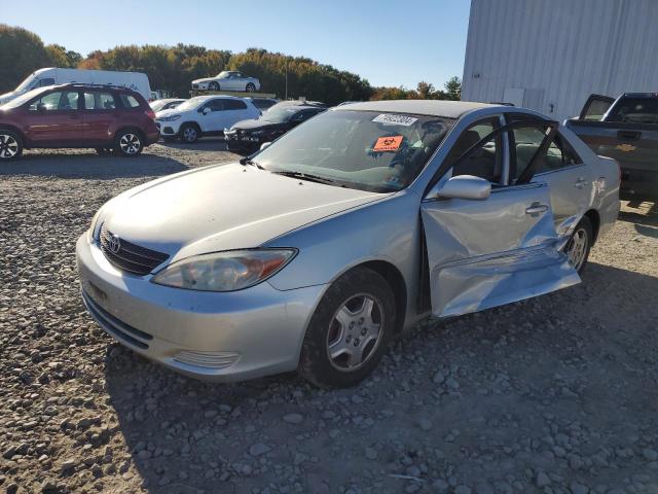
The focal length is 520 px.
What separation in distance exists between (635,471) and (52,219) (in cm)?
611

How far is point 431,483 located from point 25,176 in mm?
9470

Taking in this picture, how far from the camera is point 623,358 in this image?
341cm

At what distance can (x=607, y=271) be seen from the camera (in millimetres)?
5160

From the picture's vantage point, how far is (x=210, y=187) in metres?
3.34

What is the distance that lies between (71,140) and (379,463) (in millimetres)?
11684

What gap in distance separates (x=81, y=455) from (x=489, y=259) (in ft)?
8.47

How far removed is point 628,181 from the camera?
6.97m

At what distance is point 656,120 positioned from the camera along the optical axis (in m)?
8.22

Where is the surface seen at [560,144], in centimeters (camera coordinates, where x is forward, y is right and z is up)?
(436, 194, 86)

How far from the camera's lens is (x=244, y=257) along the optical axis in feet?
7.98

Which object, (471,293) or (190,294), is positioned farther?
(471,293)

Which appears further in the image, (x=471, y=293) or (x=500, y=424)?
(x=471, y=293)

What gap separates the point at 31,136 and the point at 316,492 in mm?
11631

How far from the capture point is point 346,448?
2449 millimetres

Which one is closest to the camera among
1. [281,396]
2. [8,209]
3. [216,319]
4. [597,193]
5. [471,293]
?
[216,319]

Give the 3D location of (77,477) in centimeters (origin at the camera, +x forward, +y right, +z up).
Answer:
(219, -106, -97)

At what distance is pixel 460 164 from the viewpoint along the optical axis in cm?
338

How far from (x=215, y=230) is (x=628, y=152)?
6358 mm

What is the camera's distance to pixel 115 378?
9.52 feet

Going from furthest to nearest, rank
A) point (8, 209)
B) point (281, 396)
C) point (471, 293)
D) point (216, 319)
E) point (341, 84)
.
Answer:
1. point (341, 84)
2. point (8, 209)
3. point (471, 293)
4. point (281, 396)
5. point (216, 319)

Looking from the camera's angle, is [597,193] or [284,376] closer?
[284,376]

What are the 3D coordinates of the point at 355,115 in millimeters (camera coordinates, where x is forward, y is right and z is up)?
(3945, 199, 995)
